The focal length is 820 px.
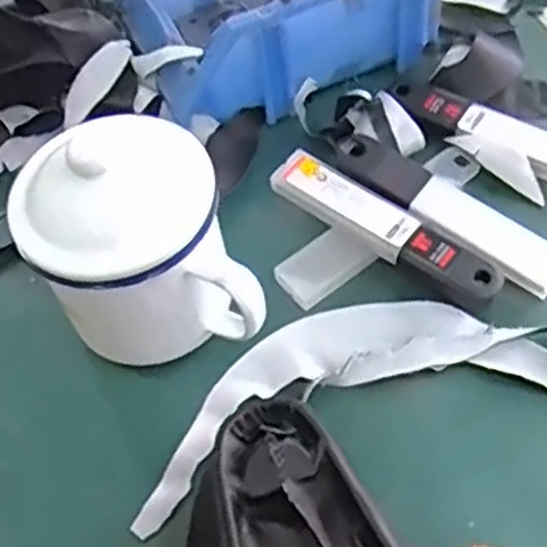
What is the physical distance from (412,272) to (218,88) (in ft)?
0.485

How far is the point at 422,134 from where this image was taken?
1.462 feet

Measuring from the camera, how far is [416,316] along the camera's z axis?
39.1 cm

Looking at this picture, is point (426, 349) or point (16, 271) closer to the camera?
point (426, 349)

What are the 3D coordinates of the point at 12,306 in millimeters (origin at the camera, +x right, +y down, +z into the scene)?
(-136, 17, 440)

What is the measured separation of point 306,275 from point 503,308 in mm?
97

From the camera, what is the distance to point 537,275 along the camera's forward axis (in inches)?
15.57

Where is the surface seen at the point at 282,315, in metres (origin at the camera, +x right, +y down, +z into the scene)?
(0.004, 0.020, 0.398)

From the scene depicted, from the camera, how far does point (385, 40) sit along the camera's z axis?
480 mm

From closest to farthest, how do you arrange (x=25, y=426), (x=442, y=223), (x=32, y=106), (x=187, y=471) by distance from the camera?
(x=187, y=471), (x=442, y=223), (x=25, y=426), (x=32, y=106)

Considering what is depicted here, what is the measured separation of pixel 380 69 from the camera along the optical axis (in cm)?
49.7

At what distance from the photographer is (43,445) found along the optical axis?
450mm

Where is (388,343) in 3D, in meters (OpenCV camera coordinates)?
(0.054, 0.032, 0.381)

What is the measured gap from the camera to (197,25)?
0.536m

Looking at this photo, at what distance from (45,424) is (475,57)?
315 millimetres

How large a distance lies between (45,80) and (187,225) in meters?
0.207

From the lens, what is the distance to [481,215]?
411 millimetres

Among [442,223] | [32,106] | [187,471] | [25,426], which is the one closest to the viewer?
[187,471]

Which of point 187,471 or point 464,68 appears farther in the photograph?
point 464,68

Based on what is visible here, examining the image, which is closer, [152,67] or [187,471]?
[187,471]

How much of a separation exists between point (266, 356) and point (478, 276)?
10.8cm

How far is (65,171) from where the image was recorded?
0.329 meters

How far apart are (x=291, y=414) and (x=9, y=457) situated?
188 mm
